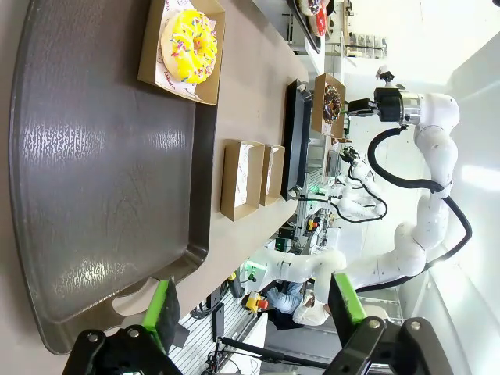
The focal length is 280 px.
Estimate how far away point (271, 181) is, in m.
0.78
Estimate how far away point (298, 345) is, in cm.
349.8
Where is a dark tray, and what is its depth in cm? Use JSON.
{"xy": [299, 98], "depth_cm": 89.9}
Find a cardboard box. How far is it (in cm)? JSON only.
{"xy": [231, 208], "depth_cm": 50.6}
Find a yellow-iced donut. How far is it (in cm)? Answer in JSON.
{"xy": [188, 42], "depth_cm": 27.6}
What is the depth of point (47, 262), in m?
0.20
